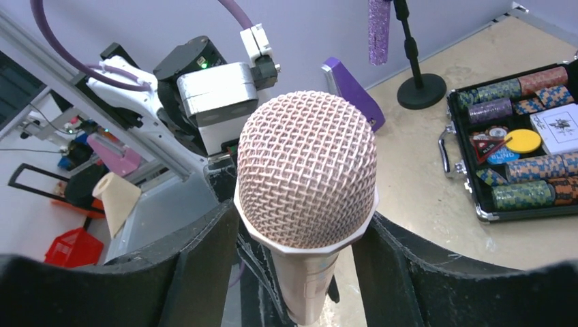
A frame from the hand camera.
**the depth at pixel (508, 65) in mm?**
Roughly 636 mm

**Which one's further back, pixel (109, 63) or pixel (217, 82)?**
Pixel (109, 63)

**What's the depth of pixel (461, 174) in this frame in mm?**
Roughly 542 mm

**For the log: distance between pixel (109, 63) and pixel (217, 82) in mm?**
Roughly 335 mm

**Which is the far one, pixel (71, 41) or pixel (170, 254)?**
Pixel (71, 41)

**how far between pixel (71, 41) and pixel (140, 196)
Give it in mm.**
Roughly 534 mm

**Estimate how far from the lens pixel (140, 196) is. Give it in mm.**
Roughly 1023 mm

